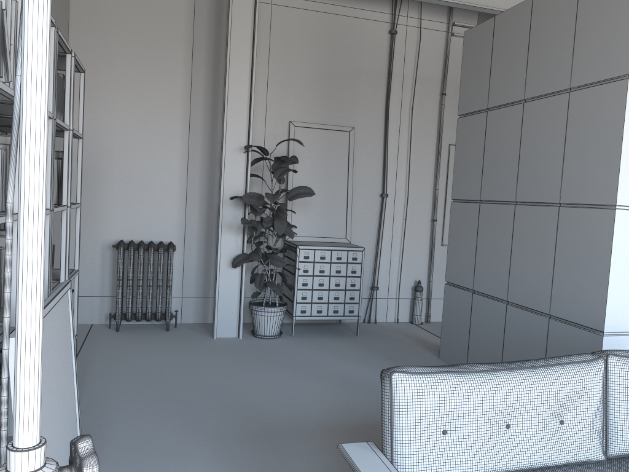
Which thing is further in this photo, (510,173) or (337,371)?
(337,371)

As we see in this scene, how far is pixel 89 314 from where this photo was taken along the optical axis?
6.07m

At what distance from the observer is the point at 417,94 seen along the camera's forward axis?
693cm

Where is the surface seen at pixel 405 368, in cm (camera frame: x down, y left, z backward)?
(52, -36, -212)

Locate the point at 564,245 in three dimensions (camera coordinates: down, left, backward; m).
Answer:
(0.07, -1.78, -3.88)

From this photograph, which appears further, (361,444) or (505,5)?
(505,5)

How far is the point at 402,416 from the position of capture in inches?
80.9

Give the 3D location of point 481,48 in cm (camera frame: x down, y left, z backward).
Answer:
(-172, -153, -499)

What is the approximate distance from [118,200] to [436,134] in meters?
3.99

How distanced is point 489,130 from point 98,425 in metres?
3.88

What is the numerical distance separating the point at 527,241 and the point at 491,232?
0.49 meters

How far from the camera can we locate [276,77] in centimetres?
641

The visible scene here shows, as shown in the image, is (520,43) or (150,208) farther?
(150,208)

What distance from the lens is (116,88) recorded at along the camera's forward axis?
5948 mm

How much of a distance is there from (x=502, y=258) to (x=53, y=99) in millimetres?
3569

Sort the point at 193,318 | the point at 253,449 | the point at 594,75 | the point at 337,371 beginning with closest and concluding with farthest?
the point at 253,449 < the point at 594,75 < the point at 337,371 < the point at 193,318

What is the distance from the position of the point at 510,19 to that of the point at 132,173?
4122 millimetres

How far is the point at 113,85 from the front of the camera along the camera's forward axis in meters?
5.94

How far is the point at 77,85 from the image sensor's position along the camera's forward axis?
5.84 m

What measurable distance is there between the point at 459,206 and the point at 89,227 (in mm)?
3951

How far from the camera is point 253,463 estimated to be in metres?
3.16

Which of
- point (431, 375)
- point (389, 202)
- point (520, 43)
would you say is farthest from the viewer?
point (389, 202)

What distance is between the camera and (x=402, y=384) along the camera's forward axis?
2.07 m
